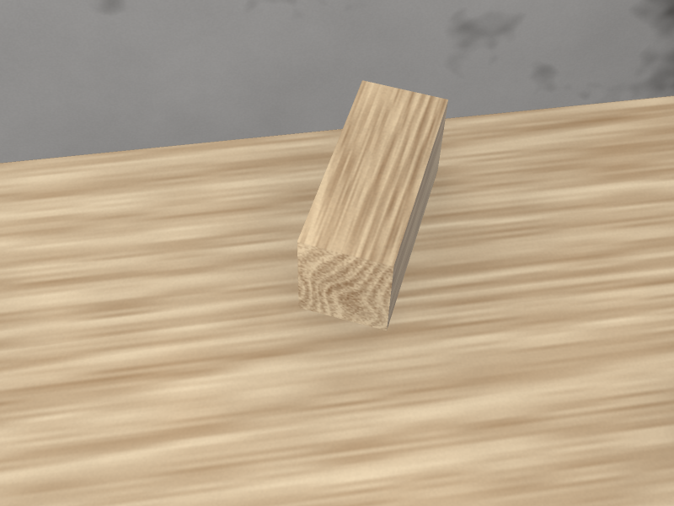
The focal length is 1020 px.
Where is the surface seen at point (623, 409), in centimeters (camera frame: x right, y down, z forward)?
(7.0, 3.8, 24.9)

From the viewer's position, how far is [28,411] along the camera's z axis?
0.807 feet

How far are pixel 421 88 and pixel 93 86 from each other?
0.12 m

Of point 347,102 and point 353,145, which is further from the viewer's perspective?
point 347,102

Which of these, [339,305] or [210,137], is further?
[210,137]

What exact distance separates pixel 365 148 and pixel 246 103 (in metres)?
0.11

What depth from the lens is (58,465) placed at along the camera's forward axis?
23.8cm

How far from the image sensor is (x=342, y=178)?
25.4 cm

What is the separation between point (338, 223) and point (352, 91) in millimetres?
129

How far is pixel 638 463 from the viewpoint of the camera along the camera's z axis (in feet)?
0.79

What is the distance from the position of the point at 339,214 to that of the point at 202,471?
6.9cm

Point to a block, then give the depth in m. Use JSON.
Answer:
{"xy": [371, 205], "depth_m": 0.249}

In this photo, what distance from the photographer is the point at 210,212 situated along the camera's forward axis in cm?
28.3

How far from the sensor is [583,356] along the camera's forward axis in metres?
0.26

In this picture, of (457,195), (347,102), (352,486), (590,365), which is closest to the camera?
(352,486)

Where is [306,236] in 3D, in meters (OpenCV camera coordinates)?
(-0.007, -0.004, 0.243)

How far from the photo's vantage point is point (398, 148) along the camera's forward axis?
0.26 meters

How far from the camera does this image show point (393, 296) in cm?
25.5
